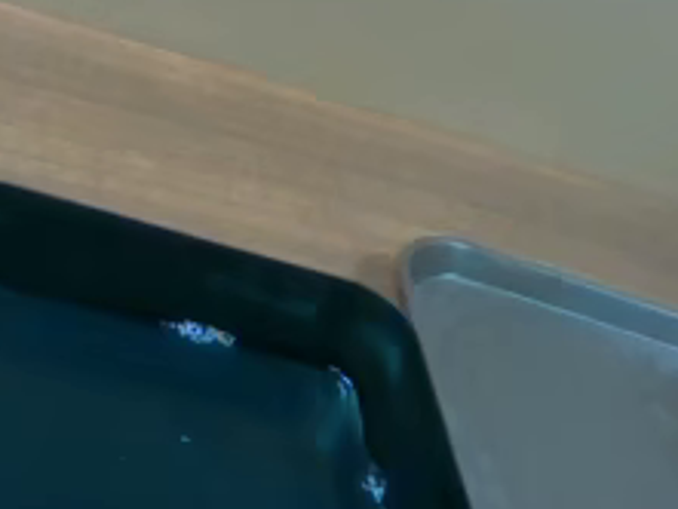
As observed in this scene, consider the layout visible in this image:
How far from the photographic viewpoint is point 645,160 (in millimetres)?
734

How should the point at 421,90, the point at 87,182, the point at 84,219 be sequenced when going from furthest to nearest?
the point at 421,90 → the point at 87,182 → the point at 84,219

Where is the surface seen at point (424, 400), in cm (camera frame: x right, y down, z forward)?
(3.0, 5.2, 37.7)

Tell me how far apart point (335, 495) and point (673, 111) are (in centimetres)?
46.0

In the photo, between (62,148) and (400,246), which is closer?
(62,148)

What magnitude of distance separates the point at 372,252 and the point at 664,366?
0.16 metres

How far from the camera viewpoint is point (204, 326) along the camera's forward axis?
0.39 m

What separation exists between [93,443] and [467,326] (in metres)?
0.21

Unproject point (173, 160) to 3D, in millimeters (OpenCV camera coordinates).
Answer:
(-85, -48, 502)

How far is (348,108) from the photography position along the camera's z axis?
0.65 m

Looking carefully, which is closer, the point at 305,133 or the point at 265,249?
the point at 265,249

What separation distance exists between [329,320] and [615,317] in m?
0.21

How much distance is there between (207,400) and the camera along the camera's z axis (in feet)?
1.21

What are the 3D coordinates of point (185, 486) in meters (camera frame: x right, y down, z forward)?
(-0.052, 0.076, 0.333)

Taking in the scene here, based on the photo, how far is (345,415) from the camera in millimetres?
395

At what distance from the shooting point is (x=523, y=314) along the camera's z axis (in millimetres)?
519

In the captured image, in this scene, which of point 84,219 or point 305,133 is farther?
point 305,133

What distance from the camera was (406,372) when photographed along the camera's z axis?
389mm

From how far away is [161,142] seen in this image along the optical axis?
51.2 centimetres

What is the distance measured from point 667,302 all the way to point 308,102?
0.24 meters

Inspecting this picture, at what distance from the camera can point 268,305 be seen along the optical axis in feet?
1.29

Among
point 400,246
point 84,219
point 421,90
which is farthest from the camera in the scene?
point 421,90

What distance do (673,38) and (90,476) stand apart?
20.16 inches
